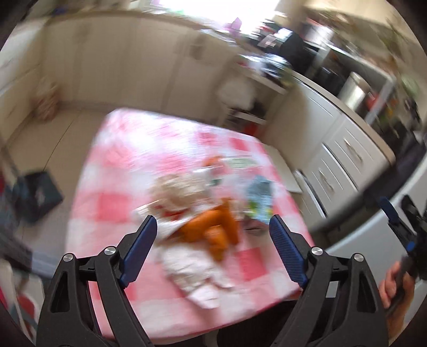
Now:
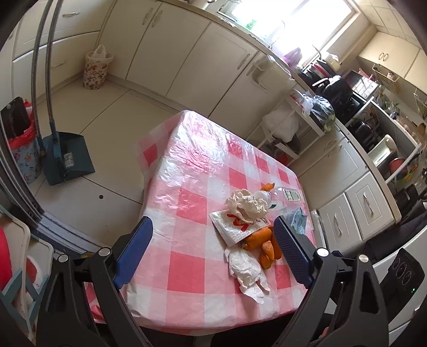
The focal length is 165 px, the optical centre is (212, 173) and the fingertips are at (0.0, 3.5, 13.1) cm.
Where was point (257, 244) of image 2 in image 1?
[199, 233]
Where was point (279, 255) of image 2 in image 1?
[237, 239]
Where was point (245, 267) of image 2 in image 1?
[182, 265]
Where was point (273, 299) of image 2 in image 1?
[242, 294]
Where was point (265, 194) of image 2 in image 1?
[201, 171]
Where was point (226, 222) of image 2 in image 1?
[155, 215]
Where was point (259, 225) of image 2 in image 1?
[199, 209]
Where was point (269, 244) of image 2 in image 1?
[218, 229]
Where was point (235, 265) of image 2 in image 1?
[168, 265]
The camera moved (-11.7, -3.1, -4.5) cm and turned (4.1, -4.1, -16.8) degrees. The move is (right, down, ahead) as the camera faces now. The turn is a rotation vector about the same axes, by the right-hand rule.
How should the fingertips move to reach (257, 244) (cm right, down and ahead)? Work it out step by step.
In image 1: (199, 233)
Lens distortion: too large to triangulate
Depth ≈ 28.0 cm
Right of the camera ≈ 8.4 cm
Down from the camera ≈ 13.4 cm
From the fingertips = (right, down, depth) - fingertips = (8.4, 13.4, 28.0) - (0.0, 3.5, 13.1) = (8.4, 9.9, 14.9) cm
If I closed now, would that point be between the fingertips? no
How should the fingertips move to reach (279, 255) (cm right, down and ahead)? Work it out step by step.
In image 1: (237, 239)
Lens distortion: too large to triangulate
Depth ≈ 29.6 cm
Right of the camera ≈ 14.1 cm
Down from the camera ≈ 17.3 cm
From the fingertips = (right, down, depth) - fingertips = (14.1, 17.3, 29.6) - (0.0, 3.5, 13.1) = (14.1, 13.8, 16.5) cm
If I closed now, would that point be between the fingertips? no
